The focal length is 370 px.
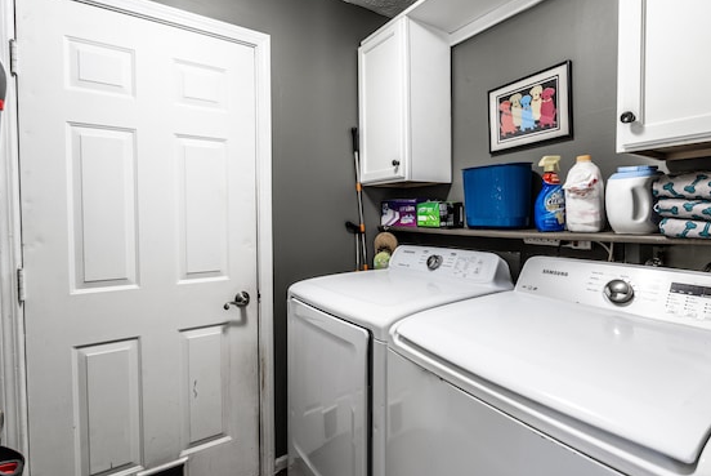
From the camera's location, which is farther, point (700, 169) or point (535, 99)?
point (535, 99)

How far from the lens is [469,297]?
1405 mm

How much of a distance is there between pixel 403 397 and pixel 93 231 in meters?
1.39

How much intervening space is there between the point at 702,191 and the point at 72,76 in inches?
86.6

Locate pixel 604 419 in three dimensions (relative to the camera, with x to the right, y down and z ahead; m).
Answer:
(0.42, 0.31, 0.63)

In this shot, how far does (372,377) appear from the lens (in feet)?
3.97

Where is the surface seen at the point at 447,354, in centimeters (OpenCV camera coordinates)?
(23, 29, 93)

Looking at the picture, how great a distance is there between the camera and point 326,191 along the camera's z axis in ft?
7.04

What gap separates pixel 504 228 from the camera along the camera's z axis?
5.32 ft

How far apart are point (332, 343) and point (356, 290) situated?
0.79 ft

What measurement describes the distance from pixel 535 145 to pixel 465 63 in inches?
24.8

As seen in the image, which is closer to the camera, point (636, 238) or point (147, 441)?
point (636, 238)

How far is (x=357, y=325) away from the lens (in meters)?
1.26

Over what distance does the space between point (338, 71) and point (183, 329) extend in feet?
5.28

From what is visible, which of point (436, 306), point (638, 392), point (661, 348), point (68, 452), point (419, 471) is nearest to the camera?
point (638, 392)

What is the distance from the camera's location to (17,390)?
1.44 m

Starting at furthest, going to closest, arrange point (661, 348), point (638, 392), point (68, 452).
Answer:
point (68, 452)
point (661, 348)
point (638, 392)

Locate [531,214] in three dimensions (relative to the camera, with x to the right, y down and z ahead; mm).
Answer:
(782, -104, 1631)

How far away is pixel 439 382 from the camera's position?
0.95 metres

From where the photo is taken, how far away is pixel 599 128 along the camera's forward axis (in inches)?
56.1

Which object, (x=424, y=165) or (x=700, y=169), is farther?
(x=424, y=165)

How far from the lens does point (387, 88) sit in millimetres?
1973

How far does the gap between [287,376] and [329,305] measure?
27.4 inches
